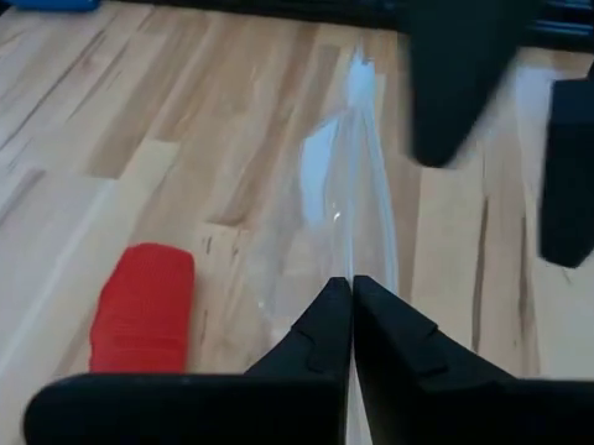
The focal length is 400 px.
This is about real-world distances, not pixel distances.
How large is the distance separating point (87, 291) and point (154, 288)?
0.079 m

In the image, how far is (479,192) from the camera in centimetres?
34.8

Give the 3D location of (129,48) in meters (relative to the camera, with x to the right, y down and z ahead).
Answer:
(-0.199, -0.206, 0.475)

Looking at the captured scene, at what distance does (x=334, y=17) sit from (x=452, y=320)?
1.247ft

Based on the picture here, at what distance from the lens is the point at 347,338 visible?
7.1 cm

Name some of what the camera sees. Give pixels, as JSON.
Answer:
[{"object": "clear plastic wrapper", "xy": [350, 186]}]

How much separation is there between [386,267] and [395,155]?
0.389 ft

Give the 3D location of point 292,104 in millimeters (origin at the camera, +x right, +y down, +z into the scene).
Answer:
(-4, -123, 417)

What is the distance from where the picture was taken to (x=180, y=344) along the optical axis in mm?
258

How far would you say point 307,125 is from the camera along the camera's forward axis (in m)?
0.399

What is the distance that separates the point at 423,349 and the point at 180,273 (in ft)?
0.801

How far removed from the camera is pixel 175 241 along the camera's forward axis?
1.086 feet

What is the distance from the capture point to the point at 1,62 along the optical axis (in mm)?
466

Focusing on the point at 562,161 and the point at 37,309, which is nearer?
the point at 562,161

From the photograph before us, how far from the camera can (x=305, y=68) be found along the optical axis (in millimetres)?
447

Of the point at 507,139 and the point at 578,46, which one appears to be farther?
the point at 578,46

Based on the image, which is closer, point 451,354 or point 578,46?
point 451,354

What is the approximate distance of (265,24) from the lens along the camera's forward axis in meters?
0.497
